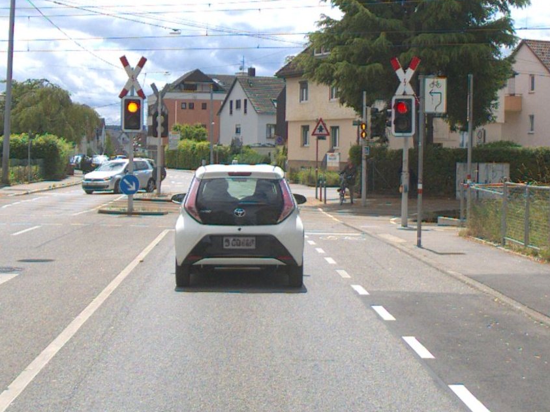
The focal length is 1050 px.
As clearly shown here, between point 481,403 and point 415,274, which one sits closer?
point 481,403

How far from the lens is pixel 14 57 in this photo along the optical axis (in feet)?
174

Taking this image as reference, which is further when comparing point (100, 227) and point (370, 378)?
point (100, 227)

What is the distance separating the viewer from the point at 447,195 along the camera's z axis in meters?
41.2

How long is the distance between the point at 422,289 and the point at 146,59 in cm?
1912

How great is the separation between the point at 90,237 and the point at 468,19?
23634mm

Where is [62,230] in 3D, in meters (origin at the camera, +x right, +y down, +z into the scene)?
(-4.67, 0.52, 23.20)

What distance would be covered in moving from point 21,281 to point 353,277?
14.4 ft

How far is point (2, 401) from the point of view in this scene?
673 cm

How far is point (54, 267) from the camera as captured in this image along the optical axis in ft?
49.2

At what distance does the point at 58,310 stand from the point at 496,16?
3426 centimetres

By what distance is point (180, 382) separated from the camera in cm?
735

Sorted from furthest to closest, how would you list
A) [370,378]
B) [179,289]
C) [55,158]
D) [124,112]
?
[55,158] > [124,112] > [179,289] > [370,378]

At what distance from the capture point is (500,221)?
21.3 m

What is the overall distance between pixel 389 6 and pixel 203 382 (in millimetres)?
34753

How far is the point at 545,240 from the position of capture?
19479 mm

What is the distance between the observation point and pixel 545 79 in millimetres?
73933

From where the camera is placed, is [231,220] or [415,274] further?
[415,274]

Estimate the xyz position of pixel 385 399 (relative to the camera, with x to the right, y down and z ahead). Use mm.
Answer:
(734, 1214, 7024)

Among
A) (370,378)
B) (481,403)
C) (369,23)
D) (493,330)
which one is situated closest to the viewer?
(481,403)

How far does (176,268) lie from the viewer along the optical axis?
15.4 meters

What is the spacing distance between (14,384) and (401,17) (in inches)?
1429

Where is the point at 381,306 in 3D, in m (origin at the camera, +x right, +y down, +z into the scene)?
(1.15, 1.03, 11.45)
